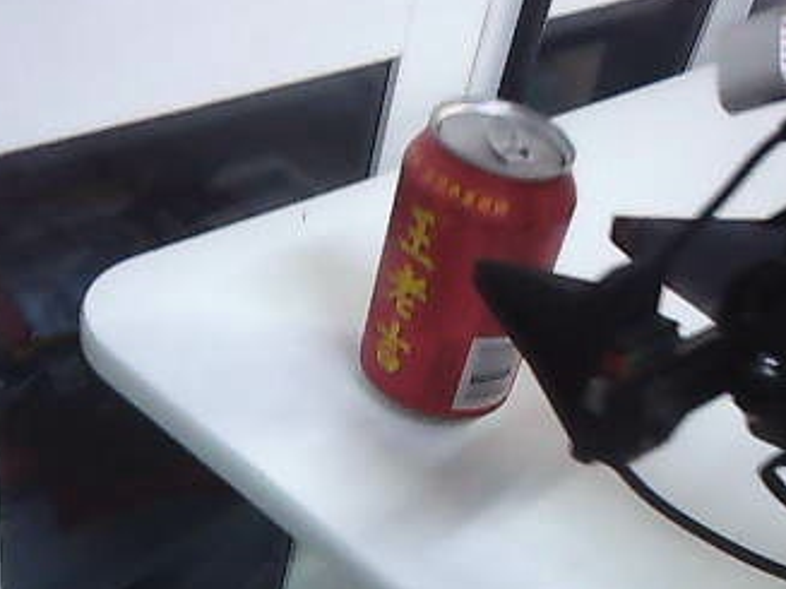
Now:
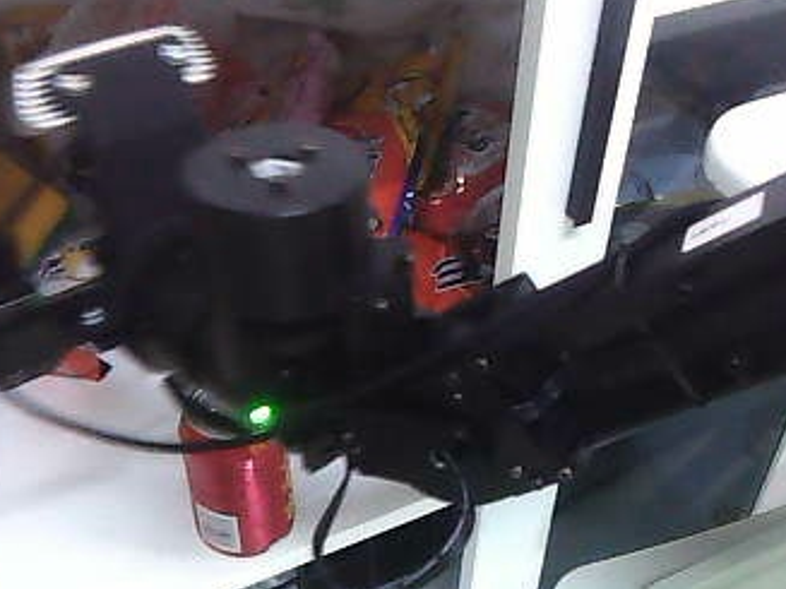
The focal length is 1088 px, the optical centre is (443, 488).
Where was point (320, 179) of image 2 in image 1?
moved
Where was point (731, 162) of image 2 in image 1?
[109, 341]
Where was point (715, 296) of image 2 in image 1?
moved
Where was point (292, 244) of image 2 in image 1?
out of view
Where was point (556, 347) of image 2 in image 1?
moved
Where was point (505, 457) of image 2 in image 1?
moved
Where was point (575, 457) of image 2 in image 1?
moved
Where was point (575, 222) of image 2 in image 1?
out of view
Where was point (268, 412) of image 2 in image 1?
out of view
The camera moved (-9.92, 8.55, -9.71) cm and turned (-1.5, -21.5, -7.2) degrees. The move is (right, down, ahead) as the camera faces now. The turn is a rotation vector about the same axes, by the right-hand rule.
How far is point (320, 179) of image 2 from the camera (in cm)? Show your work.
Same point in image 1: it moved, so can't triangulate
Depth by eye ≈ 35.1 cm
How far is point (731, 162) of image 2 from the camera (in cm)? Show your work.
Same point in image 1: (109, 341)
Lens distortion: small
With the camera's turn undone = (109, 341) rotated by (1.5, 21.5, 7.2) degrees = (548, 304)
Shift in x = 548 - 731 = -183 px
Pixels from centre = 548 - 443 = 105 px
Depth = (focal length × move right - pixels from centre × move ahead) / shift = (1088 × (-9.92) - 105 × (-9.71)) / (-183) = (-10792.96 - (-1019.55)) / (-183) = -9773.41 / (-183) = 53.4 cm
